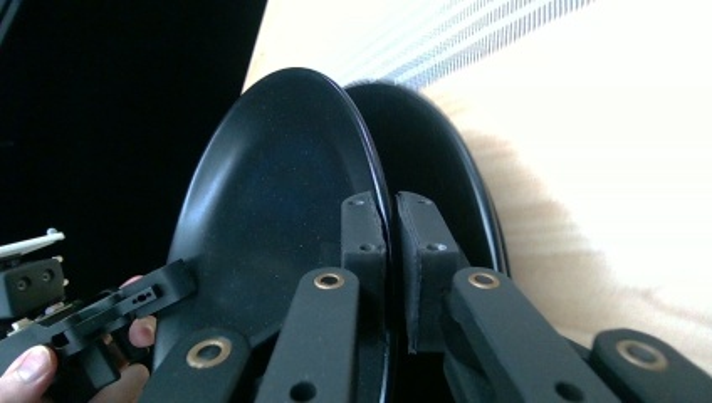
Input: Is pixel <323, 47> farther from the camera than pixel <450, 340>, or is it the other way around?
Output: pixel <323, 47>
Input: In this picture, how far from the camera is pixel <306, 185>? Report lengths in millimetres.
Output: 173 mm
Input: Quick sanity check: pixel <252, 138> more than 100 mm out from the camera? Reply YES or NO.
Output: YES
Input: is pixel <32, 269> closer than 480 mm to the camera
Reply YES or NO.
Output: YES
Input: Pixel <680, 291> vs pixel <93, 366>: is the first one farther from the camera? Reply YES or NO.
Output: NO
